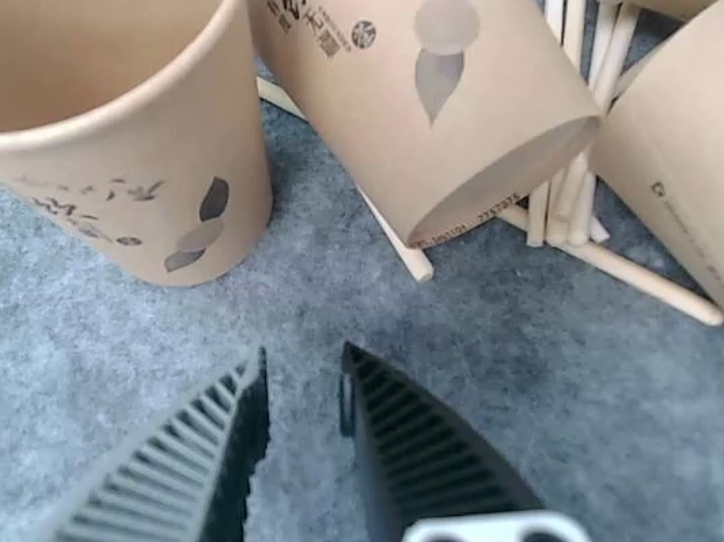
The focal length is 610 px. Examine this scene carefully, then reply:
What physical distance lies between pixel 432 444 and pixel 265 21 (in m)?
0.096

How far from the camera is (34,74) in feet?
0.453

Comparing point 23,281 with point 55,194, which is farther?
point 23,281

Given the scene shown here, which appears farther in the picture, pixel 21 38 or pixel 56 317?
pixel 56 317

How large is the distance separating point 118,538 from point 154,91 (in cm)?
6.1

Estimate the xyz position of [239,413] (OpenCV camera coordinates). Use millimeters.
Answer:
(-21, 25, 105)

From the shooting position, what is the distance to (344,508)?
14.3cm

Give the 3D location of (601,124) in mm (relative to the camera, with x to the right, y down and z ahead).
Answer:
(52, -32, 137)

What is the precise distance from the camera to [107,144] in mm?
93

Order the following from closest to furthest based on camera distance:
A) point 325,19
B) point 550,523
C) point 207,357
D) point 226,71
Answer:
point 550,523 < point 226,71 < point 325,19 < point 207,357

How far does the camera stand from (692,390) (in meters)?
0.151

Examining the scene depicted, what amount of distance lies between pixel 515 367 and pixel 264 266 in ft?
0.229

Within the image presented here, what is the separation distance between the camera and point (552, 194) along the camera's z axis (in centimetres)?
16.1

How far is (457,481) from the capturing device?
0.297 feet

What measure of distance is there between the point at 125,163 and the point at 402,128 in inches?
2.07

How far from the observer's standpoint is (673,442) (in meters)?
0.147

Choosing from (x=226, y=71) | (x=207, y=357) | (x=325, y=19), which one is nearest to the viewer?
(x=226, y=71)

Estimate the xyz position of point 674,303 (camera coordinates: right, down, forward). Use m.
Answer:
(0.077, 0.008, 0.156)

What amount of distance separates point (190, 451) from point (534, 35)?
100 millimetres

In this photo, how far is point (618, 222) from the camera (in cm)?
16.6

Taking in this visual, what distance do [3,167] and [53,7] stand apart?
5.9 cm

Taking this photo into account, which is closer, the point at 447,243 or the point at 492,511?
the point at 492,511

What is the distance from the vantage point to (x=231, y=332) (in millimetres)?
159
